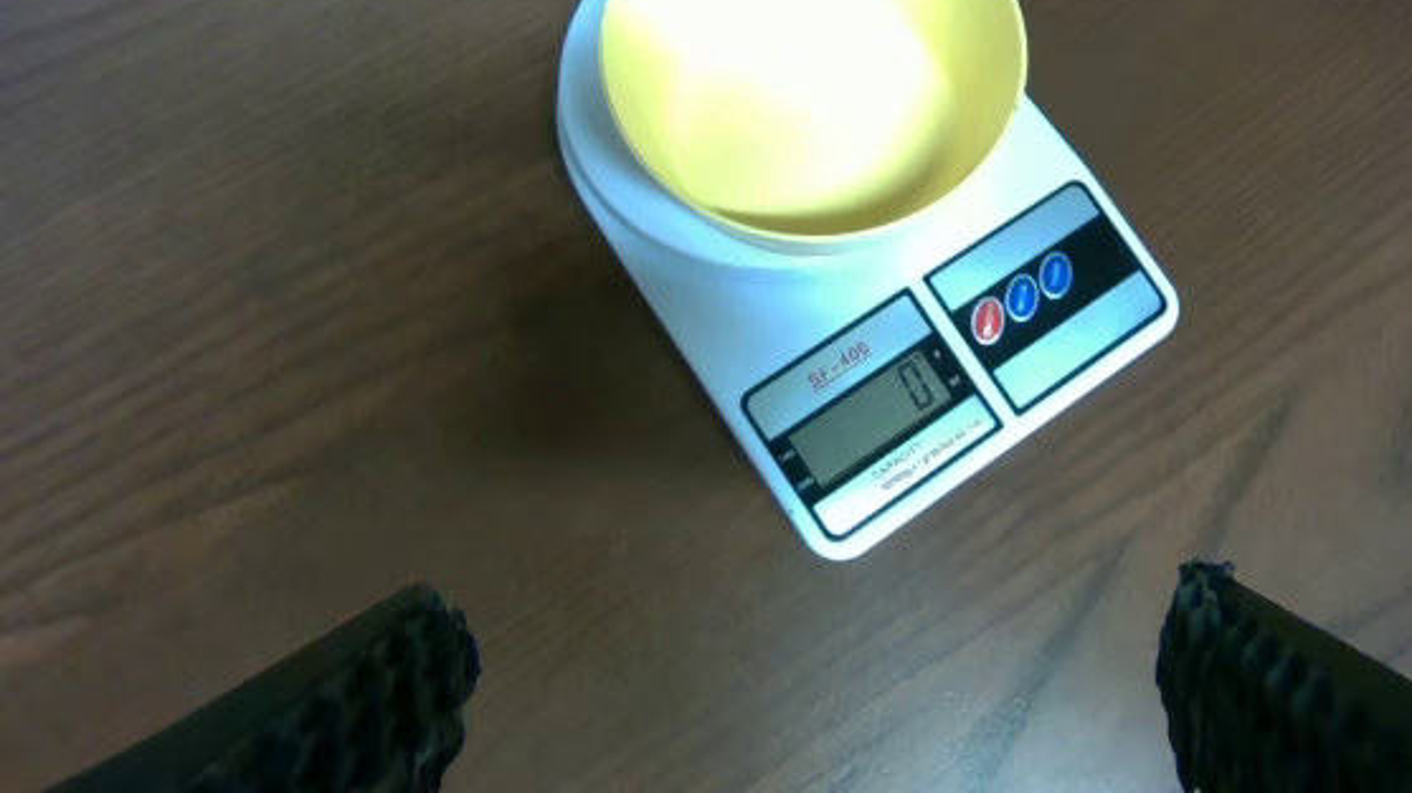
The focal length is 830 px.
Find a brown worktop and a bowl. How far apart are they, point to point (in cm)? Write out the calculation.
Brown worktop: pixel (302, 262), depth ≈ 29.4 cm
Bowl: pixel (837, 135), depth ≈ 26.8 cm
Gap across the image ≈ 19.6 cm
Depth gap = 29.4 - 26.8 = 2.6 cm
Total distance = √(gap across the image² + depth gap²) = √(19.6² + 2.6²) = 19.8 cm
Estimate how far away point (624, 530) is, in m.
0.27
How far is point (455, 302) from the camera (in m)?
0.29
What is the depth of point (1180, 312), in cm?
29.7
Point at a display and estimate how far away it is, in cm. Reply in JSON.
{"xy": [883, 396], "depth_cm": 26.7}
